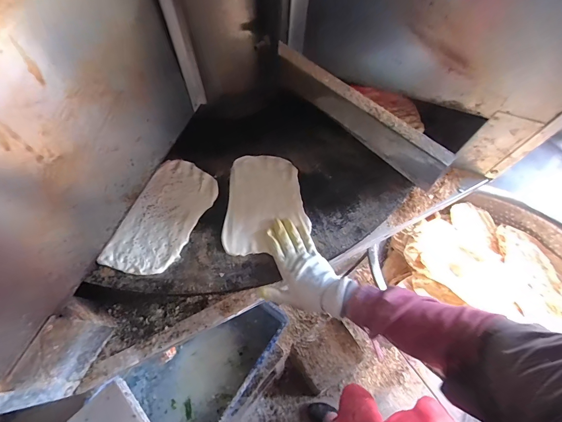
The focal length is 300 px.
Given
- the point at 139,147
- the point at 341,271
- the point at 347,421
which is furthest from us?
the point at 341,271

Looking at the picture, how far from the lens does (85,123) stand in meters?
0.33

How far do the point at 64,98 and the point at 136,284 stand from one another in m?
0.32

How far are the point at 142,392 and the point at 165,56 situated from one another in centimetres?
81.9

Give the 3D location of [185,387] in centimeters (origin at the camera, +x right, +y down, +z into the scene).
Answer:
(-25.7, 47.4, 80.4)

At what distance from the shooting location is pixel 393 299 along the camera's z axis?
0.41 m

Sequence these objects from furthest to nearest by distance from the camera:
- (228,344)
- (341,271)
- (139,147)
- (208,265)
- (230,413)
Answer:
(341,271), (228,344), (230,413), (208,265), (139,147)

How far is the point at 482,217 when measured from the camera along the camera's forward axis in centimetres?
101.6

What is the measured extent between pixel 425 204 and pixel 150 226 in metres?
0.59

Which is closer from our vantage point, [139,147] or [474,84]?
[139,147]

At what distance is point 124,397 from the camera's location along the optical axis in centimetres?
56.2

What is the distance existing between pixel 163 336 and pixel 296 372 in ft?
2.93

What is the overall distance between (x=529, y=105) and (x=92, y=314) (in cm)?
98.5

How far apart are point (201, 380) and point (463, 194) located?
82.8 cm

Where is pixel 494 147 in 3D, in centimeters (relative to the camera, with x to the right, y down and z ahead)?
(46.0, -13.5, 64.1)

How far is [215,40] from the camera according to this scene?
0.49m

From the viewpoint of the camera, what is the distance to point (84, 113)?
322 mm

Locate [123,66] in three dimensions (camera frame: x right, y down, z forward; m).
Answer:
(-0.190, -0.174, 0.361)

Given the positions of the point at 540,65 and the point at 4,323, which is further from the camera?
the point at 540,65

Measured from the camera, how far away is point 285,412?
1179 mm

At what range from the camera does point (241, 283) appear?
524mm

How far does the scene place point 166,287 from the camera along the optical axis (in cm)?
50.7

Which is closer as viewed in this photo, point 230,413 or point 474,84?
point 474,84
